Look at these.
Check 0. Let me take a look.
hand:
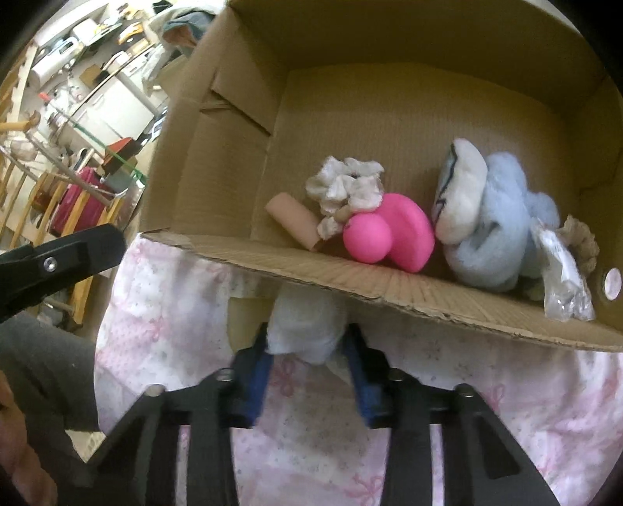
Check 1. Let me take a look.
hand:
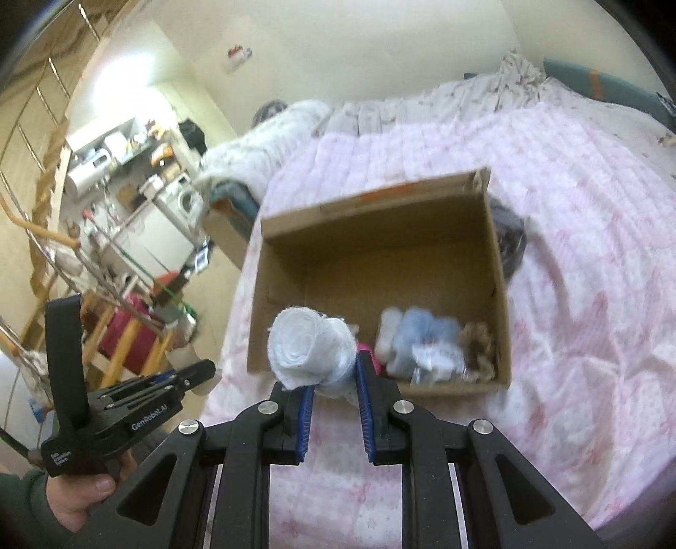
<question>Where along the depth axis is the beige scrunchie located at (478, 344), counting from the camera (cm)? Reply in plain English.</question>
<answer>Roughly 25.0 centimeters from the viewpoint.</answer>
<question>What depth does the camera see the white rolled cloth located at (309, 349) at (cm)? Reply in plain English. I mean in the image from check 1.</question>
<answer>The depth is 8.9 centimeters.</answer>
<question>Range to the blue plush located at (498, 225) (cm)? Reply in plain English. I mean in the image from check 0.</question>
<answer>Depth: 8.6 centimeters.</answer>
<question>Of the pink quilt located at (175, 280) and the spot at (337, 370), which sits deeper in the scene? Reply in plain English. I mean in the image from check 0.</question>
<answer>That would be the pink quilt located at (175, 280).</answer>
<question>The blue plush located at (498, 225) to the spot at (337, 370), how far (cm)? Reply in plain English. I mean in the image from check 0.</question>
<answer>Close to 11.2 centimeters.</answer>
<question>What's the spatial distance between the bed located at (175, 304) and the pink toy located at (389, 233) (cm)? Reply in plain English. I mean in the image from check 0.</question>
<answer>Somewhere around 17.0 centimeters.</answer>
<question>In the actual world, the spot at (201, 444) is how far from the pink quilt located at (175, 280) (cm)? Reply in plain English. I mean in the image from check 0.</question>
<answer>About 16.4 centimeters.</answer>
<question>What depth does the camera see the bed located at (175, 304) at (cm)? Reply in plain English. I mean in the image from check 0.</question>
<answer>I'd estimate 17.5 centimeters.</answer>
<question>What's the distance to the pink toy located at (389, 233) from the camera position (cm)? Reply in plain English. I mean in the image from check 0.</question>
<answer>Looks like 12.3 centimeters.</answer>
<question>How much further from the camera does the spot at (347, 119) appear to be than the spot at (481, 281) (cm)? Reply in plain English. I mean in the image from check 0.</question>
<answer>The gap is 5.6 centimeters.</answer>
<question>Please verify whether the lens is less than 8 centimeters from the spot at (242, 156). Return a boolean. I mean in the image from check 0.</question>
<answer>False</answer>
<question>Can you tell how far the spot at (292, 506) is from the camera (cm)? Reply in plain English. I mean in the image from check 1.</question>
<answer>The depth is 21.7 centimeters.</answer>
